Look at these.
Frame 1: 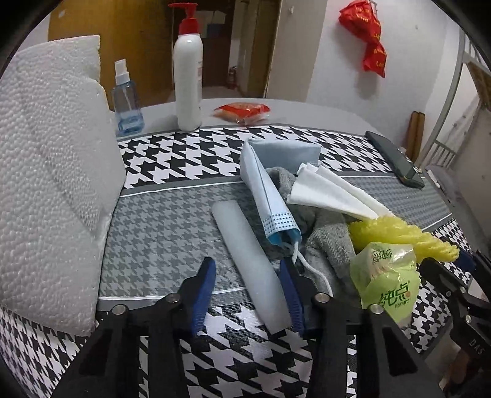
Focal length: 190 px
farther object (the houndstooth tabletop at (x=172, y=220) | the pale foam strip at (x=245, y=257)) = houndstooth tabletop
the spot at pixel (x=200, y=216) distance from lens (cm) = 16
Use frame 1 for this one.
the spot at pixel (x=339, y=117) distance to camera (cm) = 38
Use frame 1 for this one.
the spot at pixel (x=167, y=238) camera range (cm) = 14
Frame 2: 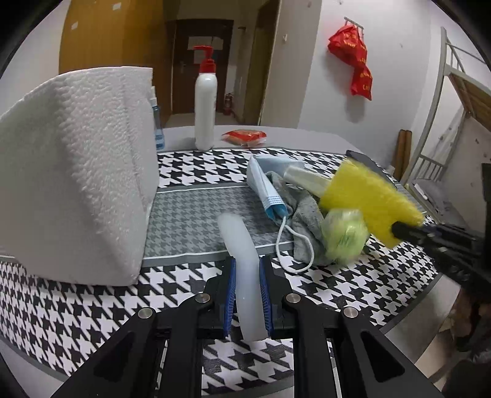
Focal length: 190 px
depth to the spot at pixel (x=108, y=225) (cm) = 9
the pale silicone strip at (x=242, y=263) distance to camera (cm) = 13
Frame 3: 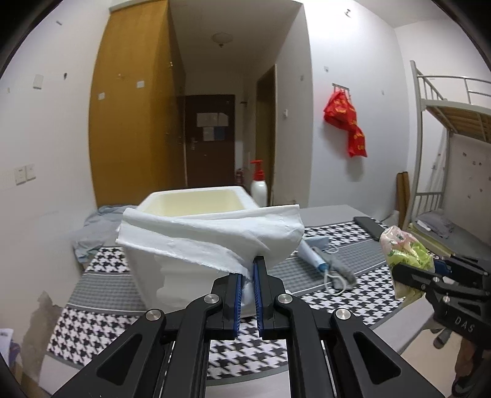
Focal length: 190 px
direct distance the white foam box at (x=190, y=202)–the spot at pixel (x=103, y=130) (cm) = 142
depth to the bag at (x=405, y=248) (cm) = 13
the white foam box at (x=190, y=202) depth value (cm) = 34
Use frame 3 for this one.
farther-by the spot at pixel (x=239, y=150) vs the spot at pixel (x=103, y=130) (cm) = 280
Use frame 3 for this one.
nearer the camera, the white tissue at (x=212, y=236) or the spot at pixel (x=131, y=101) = white tissue at (x=212, y=236)
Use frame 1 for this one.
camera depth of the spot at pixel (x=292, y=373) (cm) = 9
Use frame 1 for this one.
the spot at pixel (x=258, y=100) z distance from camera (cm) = 37
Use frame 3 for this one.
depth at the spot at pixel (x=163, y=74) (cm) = 134
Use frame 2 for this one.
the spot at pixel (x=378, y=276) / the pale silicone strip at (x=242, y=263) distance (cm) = 16
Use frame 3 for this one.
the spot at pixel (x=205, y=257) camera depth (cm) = 10
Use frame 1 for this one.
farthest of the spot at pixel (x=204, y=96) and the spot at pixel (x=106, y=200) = spot at pixel (x=204, y=96)
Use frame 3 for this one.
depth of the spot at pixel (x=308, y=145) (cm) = 148
